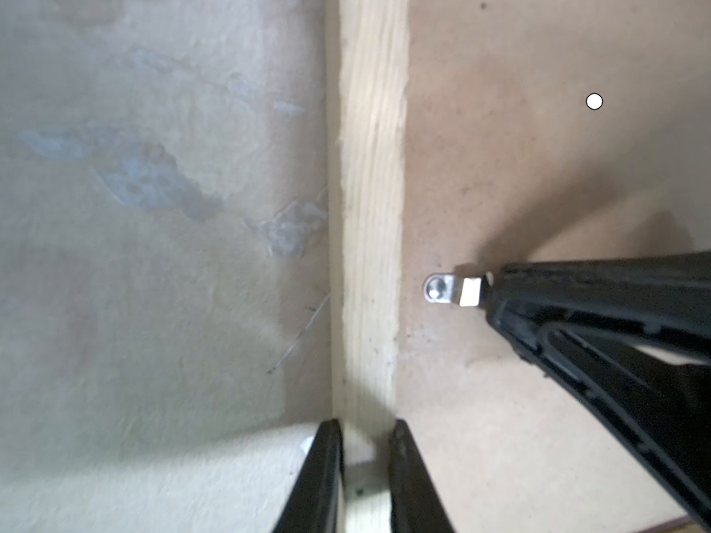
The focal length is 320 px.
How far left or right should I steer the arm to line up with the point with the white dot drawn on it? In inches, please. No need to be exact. right by 3
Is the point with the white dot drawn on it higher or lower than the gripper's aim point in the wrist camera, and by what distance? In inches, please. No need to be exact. up by 3
